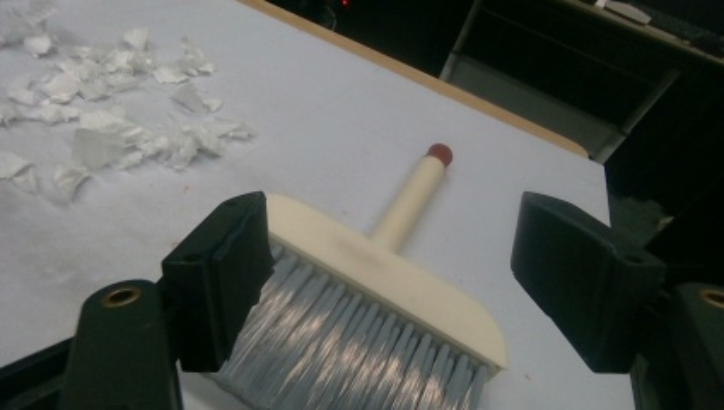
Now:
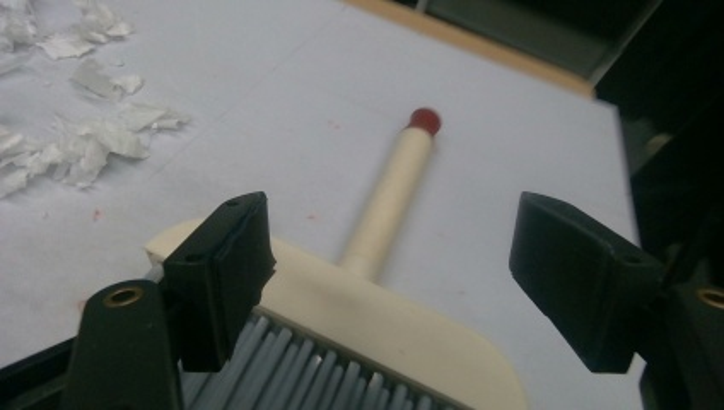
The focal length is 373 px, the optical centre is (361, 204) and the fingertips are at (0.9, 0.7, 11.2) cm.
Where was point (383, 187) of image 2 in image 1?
[403, 195]
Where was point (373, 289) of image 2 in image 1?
[395, 258]
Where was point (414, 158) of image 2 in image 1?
[429, 178]
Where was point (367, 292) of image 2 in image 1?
[390, 260]
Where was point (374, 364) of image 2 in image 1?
[390, 305]
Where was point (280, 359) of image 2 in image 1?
[317, 299]
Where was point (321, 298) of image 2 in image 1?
[356, 257]
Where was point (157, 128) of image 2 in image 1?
[232, 137]
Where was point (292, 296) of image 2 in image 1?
[334, 252]
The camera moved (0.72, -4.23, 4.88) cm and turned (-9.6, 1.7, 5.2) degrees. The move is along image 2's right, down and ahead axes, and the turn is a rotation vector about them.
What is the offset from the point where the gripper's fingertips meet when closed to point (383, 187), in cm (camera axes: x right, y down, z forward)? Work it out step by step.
Same point in image 1: (403, 195)
Lens distortion: small
Corrected for the turn = (403, 195) rotated by (9.6, -1.7, -5.2) degrees = (389, 128)
Parallax in y = 128 - 187 = -59 px
Pixels from centre = 128 - 204 = -76 px
Depth = (focal length * move down - pixels from centre * move ahead) / parallax = (373 * (-4.23) - (-76) * 4.88) / (-59) = (-1577.79 - (-370.88)) / (-59) = -1206.91 / (-59) = 20.5 cm
Right of the camera = (x - centre x) * depth / focal length = (383 - 361) * 20.5 / 373 = 1.2 cm
Down from the camera = (y - centre y) * depth / focal length = (187 - 204) * 20.5 / 373 = -0.9 cm
Offset = (right, down, depth) - fingertips = (1.2, -0.9, 20.5) - (0.9, 0.7, 11.2) = (0.3, -1.6, 9.3) cm
Between the fingers? no
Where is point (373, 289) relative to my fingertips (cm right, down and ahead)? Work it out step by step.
Same point in image 1: (395, 258)
Lens distortion: small
Corrected for the turn = (395, 258) rotated by (9.6, -1.7, -5.2) degrees = (385, 192)
Parallax in y = 192 - 289 = -97 px
Pixels from centre = 192 - 204 = -12 px
Depth = (focal length * move down - pixels from centre * move ahead) / parallax = (373 * (-4.23) - (-12) * 4.88) / (-97) = (-1577.79 - (-58.56)) / (-97) = -1519.23 / (-97) = 15.7 cm
Right of the camera = (x - centre x) * depth / focal length = (373 - 361) * 15.7 / 373 = 0.5 cm
Down from the camera = (y - centre y) * depth / focal length = (289 - 204) * 15.7 / 373 = 3.6 cm
Offset = (right, down, depth) - fingertips = (0.5, 3.6, 15.7) - (0.9, 0.7, 11.2) = (-0.4, 2.9, 4.5) cm
Between the fingers? no
